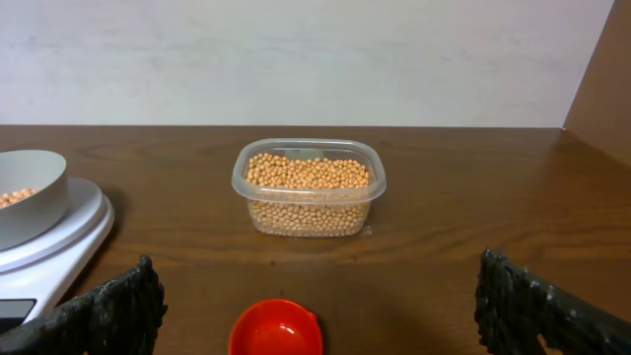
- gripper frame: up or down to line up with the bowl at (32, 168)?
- down
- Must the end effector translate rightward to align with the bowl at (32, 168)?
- no
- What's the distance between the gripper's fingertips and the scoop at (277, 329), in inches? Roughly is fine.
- 7 inches
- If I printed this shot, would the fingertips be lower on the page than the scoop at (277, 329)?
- no
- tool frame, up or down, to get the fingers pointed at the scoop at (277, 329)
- down
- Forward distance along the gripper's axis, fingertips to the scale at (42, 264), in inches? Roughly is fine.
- 6 inches
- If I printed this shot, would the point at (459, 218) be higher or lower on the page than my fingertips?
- higher
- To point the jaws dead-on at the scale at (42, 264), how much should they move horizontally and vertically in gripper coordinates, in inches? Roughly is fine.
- left: 9 inches / down: 4 inches
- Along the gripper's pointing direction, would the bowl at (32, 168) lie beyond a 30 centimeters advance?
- no
